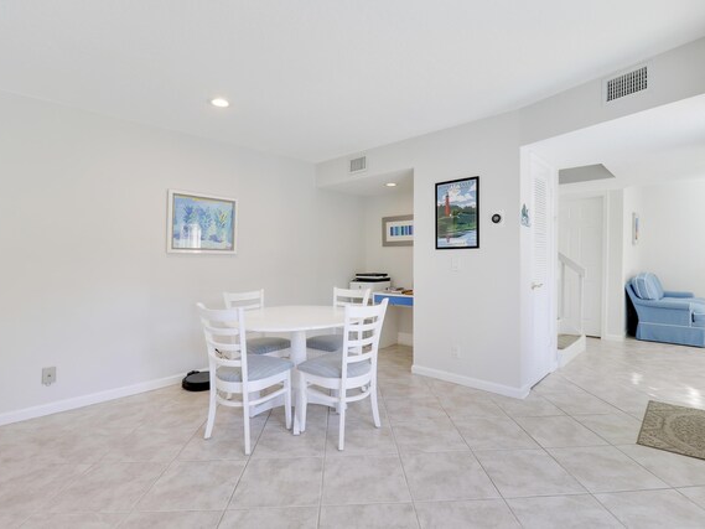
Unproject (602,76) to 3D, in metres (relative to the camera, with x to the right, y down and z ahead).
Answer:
(1.68, -1.27, 2.42)

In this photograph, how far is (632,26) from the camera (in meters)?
1.92

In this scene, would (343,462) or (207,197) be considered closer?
(343,462)

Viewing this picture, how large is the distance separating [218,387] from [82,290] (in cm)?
157

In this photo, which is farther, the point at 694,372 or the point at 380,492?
the point at 694,372

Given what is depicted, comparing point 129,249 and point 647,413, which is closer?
point 647,413

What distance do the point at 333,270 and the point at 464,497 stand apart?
3.37m

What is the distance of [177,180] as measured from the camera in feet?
11.4

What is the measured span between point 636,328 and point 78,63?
6.96 metres

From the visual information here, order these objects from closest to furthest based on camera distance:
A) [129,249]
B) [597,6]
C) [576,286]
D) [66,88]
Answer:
[597,6]
[66,88]
[129,249]
[576,286]

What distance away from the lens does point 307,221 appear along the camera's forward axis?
15.0 ft

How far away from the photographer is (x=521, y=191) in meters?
3.00

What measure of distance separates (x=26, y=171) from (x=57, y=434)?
6.25 ft

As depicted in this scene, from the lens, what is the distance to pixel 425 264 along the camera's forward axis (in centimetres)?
362

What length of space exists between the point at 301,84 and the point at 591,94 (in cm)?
202

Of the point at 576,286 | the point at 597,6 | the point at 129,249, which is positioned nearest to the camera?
the point at 597,6

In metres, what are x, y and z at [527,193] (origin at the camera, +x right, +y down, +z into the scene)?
(1.52, -0.61, 3.12)

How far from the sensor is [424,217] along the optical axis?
11.9ft

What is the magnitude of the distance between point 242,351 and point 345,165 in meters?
2.76

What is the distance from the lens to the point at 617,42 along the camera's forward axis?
2.06 metres

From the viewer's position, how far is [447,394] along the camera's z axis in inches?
123

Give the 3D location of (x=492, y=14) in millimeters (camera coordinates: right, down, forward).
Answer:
(713, -1272, 1834)

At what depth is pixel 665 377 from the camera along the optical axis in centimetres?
347
